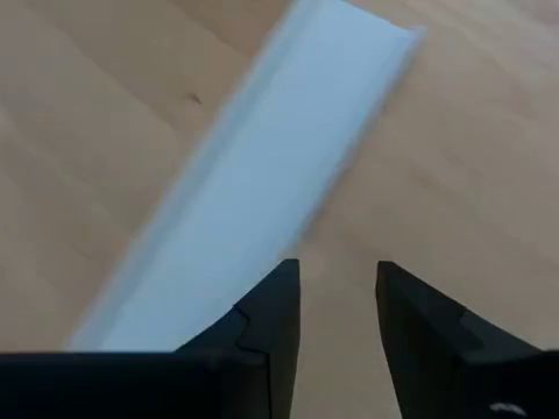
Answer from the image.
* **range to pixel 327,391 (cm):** 13.6
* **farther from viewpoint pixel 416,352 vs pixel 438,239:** pixel 438,239
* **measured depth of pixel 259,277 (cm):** 15.0
